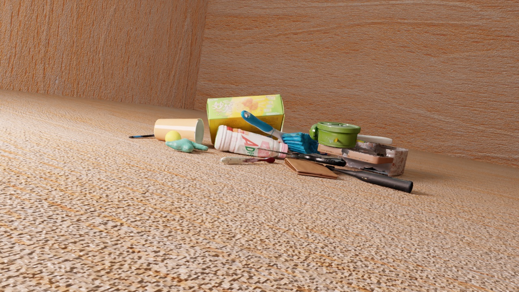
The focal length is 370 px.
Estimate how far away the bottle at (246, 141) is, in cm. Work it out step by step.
Opposite edges: (216, 135), (287, 152)
Actual size across the line of sight ≈ 20.0 cm
Size in the image = √((287 − 216)² + (152 − 135)²) = 73 px
Depth = focal length × actual size / size in the image = 370 × 20.0 / 73 = 101.4 cm
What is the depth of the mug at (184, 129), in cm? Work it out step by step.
Opposite edges: (153, 131), (203, 131)
Actual size across the line of sight ≈ 13.8 cm
Size in the image = 203 − 153 = 50 px
Depth = focal length × actual size / size in the image = 370 × 13.8 / 50 = 102.1 cm
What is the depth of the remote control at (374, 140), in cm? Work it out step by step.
Opposite edges: (357, 137), (392, 141)
Actual size across the line of sight ≈ 10.8 cm
Size in the image = √((392 − 357)² + (141 − 137)²) = 35 px
Depth = focal length × actual size / size in the image = 370 × 10.8 / 35 = 114.2 cm
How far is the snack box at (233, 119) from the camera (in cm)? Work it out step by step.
Opposite edges: (208, 121), (284, 112)
Actual size across the line of sight ≈ 22.2 cm
Size in the image = √((284 − 208)² + (121 − 112)²) = 77 px
Depth = focal length × actual size / size in the image = 370 × 22.2 / 77 = 106.7 cm
